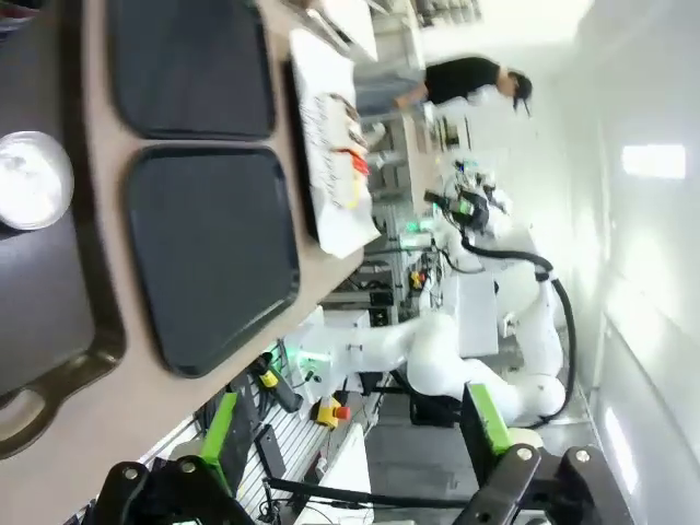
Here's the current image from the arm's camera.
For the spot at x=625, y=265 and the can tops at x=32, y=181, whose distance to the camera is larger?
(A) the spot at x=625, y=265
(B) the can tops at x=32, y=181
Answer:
A
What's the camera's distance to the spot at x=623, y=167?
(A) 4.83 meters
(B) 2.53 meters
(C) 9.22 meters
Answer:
B
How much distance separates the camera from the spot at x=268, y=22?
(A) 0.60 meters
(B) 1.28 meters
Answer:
A
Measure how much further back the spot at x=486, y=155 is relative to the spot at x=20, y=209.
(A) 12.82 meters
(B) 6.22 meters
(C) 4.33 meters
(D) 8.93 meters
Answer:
C
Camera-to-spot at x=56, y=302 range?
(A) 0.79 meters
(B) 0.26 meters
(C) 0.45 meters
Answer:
B
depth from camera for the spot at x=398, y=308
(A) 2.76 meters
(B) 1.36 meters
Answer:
A
